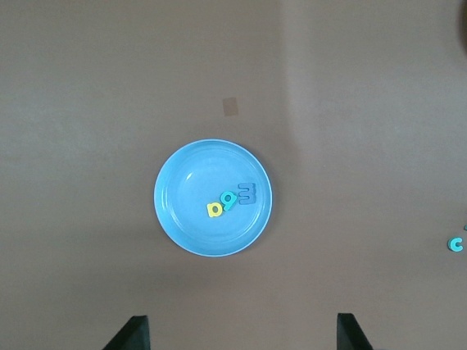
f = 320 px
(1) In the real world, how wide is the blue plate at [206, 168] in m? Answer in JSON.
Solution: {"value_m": 0.197}
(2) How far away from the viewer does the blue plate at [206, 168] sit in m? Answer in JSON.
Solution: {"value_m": 0.545}
